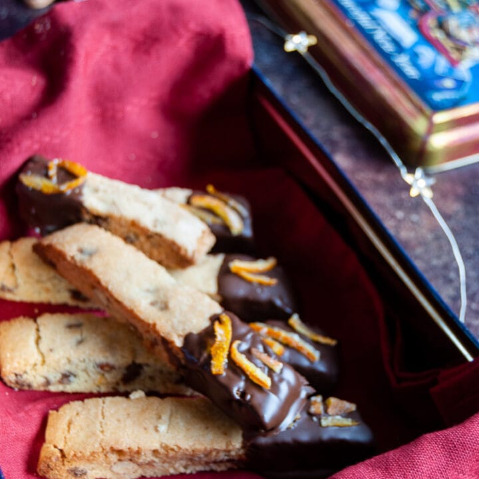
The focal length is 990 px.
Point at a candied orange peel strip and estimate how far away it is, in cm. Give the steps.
Position in the image: (287, 339)
Endpoints: (250, 322), (319, 355)
Size in the image = √((319 − 250)² + (355 − 322)²) = 76 px
Real size ≈ 2.5 cm
Distance from the camera = focal length × real size ÷ size in the image = 990 × 2.5 ÷ 76 = 32.6 cm
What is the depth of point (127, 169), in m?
0.387
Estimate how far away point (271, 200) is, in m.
0.388
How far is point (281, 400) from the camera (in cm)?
30.4
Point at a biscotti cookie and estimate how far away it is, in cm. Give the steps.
Position in the image: (180, 321)
Endpoints: (56, 231), (296, 415)
Size in the image = √((296 − 56)² + (415 − 231)²) = 302 px
Real size ≈ 9.6 cm
Distance from the camera = focal length × real size ÷ size in the image = 990 × 9.6 ÷ 302 = 31.5 cm
